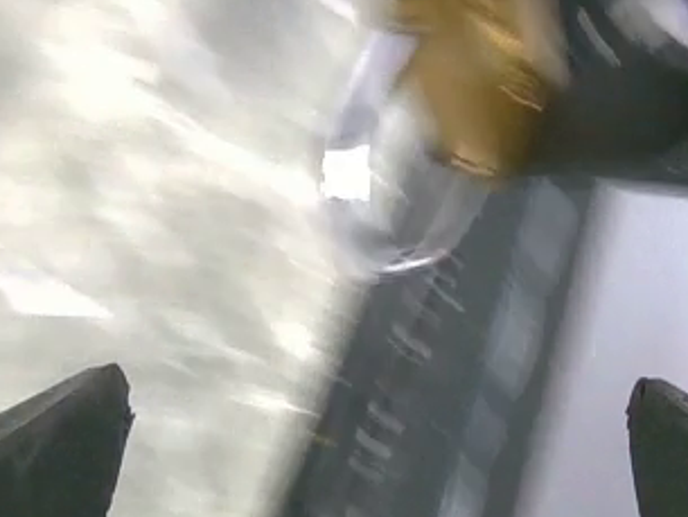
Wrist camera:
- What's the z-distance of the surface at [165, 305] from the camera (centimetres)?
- 32.7 cm
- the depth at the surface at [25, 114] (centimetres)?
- 29.7 cm
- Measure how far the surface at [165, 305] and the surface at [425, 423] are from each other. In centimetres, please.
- 14.5 cm
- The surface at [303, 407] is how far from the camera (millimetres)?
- 368 mm
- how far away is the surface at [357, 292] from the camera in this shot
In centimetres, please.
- 39.2 cm
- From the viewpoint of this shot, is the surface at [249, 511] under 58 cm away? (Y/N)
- Y
